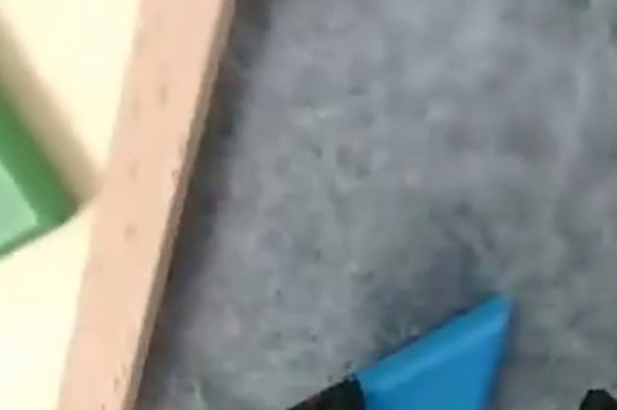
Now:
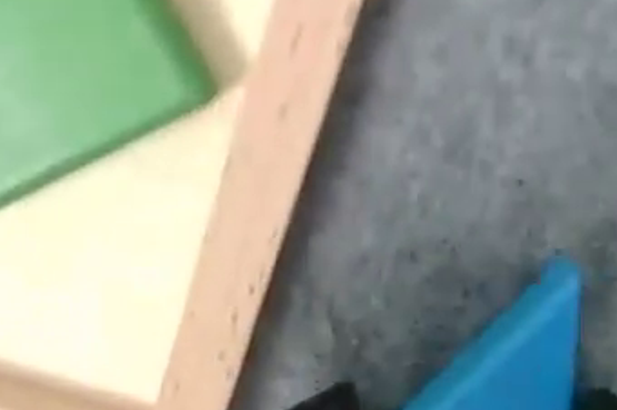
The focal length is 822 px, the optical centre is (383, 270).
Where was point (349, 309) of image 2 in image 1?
[221, 390]
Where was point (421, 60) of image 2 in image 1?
[266, 171]
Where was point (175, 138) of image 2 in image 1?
[43, 246]
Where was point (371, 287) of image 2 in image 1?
[239, 370]
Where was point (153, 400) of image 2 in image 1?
out of view
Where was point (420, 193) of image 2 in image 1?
[276, 287]
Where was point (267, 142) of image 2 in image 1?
[120, 253]
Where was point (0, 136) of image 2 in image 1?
out of view
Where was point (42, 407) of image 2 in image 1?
out of view
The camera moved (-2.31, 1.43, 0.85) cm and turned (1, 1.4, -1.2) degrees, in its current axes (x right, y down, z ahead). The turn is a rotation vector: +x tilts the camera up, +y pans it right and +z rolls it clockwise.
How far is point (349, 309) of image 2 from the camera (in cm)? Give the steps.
In image 1: (221, 390)
Lens distortion: small
Without the rotation = (221, 390) rotated by (-1, -1.4, 1.2) degrees = (197, 402)
Shift in x = 197 − 349 = -152 px
Pixels from centre = 197 − 383 = -186 px
Depth = (focal length × move right − pixels from centre × move ahead) ÷ shift = (822 × (-2.31) − (-186) × 0.85) ÷ (-152) = (-1898.82 − (-158.1)) ÷ (-152) = -1740.72 ÷ (-152) = 11.5 cm
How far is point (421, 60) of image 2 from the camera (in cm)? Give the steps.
In image 1: (266, 171)
Lens distortion: small
Without the rotation = (266, 171) rotated by (-1, -1.4, 1.2) degrees = (248, 183)
Shift in x = 248 − 421 = -173 px
Pixels from centre = 248 − 383 = -135 px
Depth = (focal length × move right − pixels from centre × move ahead) ÷ shift = (822 × (-2.31) − (-135) × 0.85) ÷ (-173) = (-1898.82 − (-114.75)) ÷ (-173) = -1784.07 ÷ (-173) = 10.3 cm
